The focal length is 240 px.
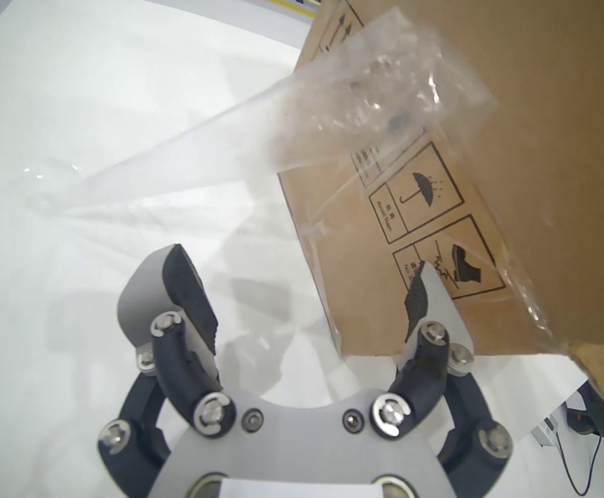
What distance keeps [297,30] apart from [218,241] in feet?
6.76

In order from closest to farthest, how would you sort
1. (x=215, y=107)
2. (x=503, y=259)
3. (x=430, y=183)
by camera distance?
1. (x=503, y=259)
2. (x=430, y=183)
3. (x=215, y=107)

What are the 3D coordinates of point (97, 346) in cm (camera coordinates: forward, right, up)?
(14.8, -13.3, -6.4)

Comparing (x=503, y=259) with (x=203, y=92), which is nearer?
(x=503, y=259)

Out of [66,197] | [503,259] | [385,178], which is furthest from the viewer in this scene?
[66,197]

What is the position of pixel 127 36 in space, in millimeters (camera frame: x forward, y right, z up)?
(253, -198, 241)

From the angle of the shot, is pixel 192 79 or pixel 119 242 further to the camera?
pixel 192 79

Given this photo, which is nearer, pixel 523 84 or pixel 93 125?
pixel 523 84

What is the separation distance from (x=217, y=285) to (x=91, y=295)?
8.4cm

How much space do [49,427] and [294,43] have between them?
2029 millimetres

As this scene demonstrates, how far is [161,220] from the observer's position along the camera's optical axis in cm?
19.4

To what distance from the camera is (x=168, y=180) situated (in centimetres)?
21.0

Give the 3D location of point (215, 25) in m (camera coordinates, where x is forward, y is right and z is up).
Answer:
(0.317, -0.121, 0.311)

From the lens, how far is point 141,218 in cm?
18.9

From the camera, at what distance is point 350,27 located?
0.14 meters

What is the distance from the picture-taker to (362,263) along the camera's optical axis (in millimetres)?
165

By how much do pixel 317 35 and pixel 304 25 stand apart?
2096mm

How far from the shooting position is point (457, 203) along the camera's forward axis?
10.4 centimetres

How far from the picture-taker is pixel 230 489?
44 mm

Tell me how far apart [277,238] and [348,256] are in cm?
8.0

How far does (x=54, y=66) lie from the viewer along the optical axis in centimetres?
20.5

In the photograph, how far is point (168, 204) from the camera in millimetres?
202

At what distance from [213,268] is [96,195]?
0.351 ft
